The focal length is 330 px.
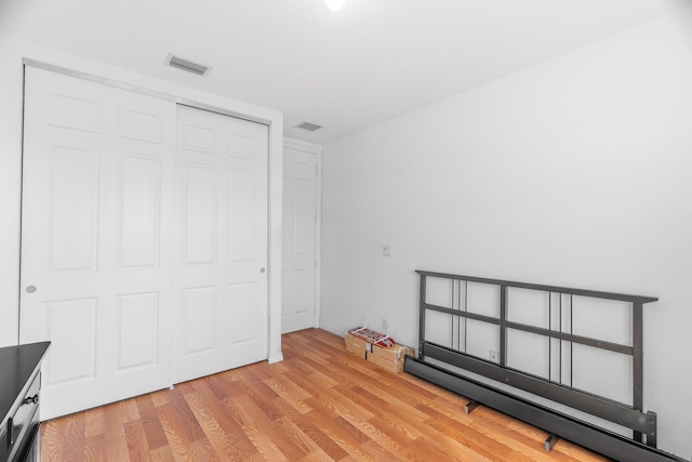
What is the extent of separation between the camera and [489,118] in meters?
2.73

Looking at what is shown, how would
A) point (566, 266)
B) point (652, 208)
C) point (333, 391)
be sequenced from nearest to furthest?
1. point (652, 208)
2. point (566, 266)
3. point (333, 391)

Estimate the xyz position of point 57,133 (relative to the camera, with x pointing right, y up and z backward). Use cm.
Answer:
(-205, 69, -232)

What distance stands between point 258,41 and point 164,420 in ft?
8.91

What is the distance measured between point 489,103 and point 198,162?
8.49 ft

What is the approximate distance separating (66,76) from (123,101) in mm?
354

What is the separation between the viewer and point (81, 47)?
7.40ft

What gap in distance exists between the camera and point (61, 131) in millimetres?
2328

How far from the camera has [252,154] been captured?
328 centimetres

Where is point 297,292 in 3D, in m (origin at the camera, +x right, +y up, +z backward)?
(-0.65, -0.83, -4.40)

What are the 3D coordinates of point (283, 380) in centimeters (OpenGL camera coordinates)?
(-56, -136, -296)

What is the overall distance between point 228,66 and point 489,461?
321 centimetres

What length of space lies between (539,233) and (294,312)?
3.08 meters

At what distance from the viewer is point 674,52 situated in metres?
1.88

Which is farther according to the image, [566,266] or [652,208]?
[566,266]

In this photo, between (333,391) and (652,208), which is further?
(333,391)

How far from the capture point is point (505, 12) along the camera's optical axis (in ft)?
6.15

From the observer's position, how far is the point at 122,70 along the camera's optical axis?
254 centimetres

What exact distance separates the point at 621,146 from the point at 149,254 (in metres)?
3.49

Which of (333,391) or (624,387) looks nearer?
(624,387)

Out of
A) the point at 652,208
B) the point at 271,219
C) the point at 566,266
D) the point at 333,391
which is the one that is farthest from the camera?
the point at 271,219

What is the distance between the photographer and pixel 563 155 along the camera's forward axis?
230 cm

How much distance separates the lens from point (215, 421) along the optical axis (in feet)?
7.59
